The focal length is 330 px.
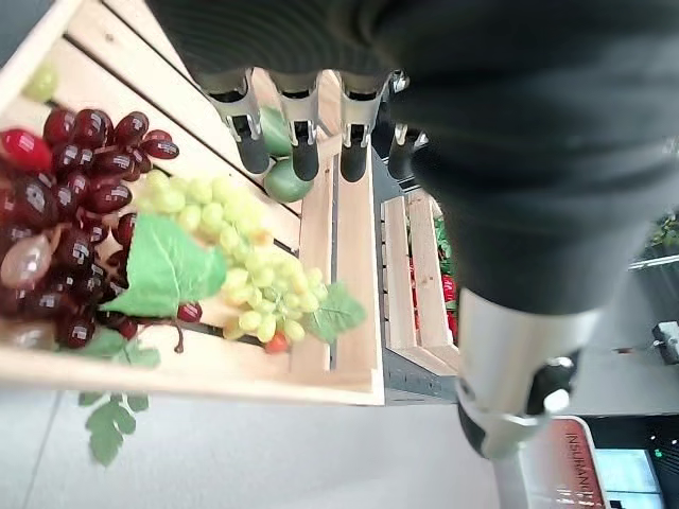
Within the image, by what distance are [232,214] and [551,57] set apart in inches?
11.49

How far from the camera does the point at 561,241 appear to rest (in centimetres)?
5.4

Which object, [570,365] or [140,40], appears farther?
[140,40]

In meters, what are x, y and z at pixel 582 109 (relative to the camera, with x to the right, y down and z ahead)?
(0.032, -0.022, 0.044)

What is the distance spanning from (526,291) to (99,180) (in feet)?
0.80

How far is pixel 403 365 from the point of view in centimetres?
59.2

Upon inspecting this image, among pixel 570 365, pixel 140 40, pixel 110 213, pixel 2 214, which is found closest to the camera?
pixel 570 365

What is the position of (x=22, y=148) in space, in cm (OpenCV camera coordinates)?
(-17.2, -6.6, 17.4)

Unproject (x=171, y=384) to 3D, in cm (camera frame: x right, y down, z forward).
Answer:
(-9.8, 6.2, 18.5)

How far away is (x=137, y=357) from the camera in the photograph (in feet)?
0.73

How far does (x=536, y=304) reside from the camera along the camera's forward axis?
0.06 metres

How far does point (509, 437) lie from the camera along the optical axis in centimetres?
8.1

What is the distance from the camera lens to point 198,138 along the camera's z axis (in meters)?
0.33

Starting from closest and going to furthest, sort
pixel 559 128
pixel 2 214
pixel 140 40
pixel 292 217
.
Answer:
pixel 559 128 < pixel 2 214 < pixel 140 40 < pixel 292 217

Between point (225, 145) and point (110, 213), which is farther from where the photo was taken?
point (225, 145)

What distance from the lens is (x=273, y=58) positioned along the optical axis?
2.94 inches

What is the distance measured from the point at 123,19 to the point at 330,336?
343mm

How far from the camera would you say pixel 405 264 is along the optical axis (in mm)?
624

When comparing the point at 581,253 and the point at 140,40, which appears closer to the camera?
the point at 581,253

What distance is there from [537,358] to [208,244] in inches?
11.11

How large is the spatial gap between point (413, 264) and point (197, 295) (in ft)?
1.52

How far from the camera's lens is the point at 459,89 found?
5.0 centimetres

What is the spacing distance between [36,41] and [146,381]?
17.5cm
